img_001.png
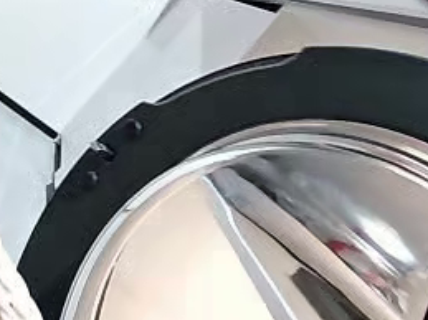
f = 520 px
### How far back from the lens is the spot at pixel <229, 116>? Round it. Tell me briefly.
Around 38 cm.

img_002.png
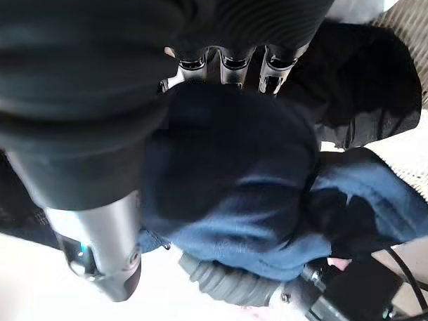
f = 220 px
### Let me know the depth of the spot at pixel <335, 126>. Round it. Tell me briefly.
The camera is 27 cm from the spot at pixel <335, 126>.

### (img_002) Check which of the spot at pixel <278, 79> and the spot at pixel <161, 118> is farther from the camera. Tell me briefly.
The spot at pixel <278, 79> lies farther out.

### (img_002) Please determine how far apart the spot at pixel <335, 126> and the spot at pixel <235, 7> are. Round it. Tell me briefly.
25 cm

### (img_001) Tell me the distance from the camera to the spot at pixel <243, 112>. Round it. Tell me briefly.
Roughly 38 cm.

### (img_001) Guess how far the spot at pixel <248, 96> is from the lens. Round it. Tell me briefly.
It's about 38 cm away.

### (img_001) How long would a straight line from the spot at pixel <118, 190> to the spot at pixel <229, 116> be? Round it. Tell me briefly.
That's roughly 11 cm.

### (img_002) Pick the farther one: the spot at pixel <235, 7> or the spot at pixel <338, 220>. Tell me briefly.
The spot at pixel <338, 220> is farther.

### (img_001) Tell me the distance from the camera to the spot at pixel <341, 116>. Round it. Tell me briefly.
Roughly 35 cm.

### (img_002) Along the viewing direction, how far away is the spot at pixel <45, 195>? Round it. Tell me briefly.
6 cm or so.

